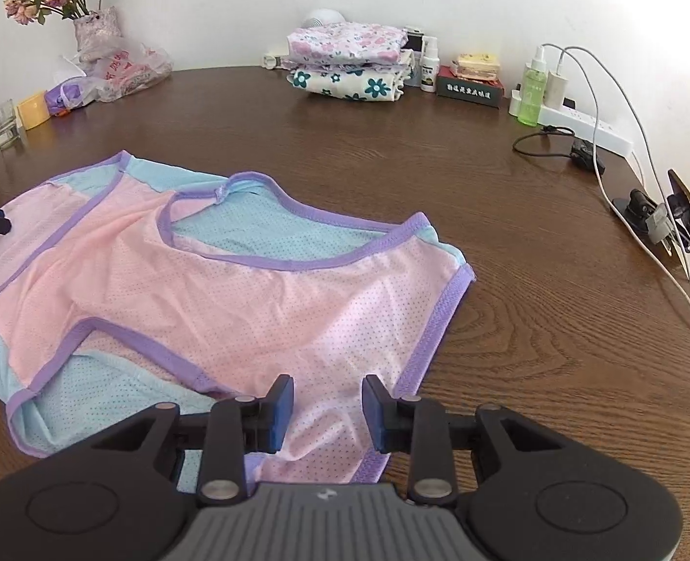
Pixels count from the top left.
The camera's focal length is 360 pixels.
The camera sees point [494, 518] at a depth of 4.4 centimetres.
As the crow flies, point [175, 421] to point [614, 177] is 53.0 centimetres.
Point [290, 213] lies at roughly 27.7 centimetres from the camera.
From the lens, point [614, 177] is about 37.5 centimetres away.
